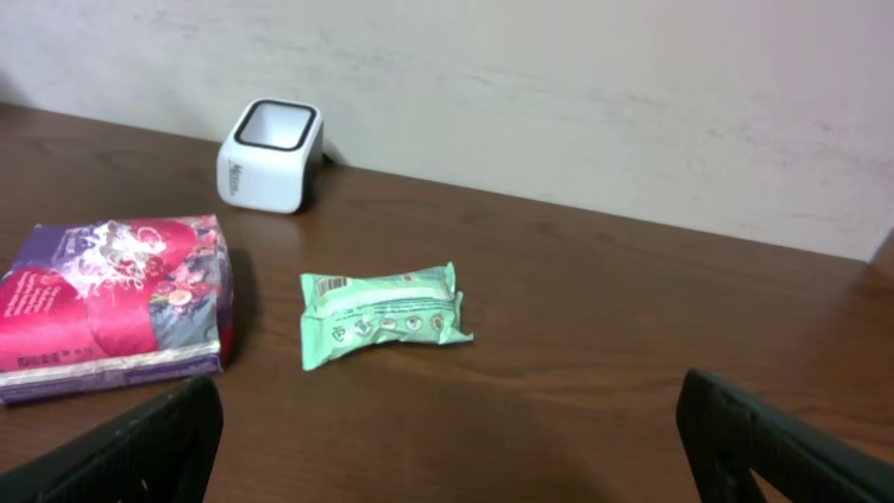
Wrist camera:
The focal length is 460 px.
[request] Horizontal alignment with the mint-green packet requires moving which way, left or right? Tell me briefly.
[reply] Measured against the claw, the mint-green packet lies left.
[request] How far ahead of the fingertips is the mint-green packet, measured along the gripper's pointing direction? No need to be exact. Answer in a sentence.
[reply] Along the gripper's pointing direction, the mint-green packet lies ahead of the fingertips by 0.20 meters.
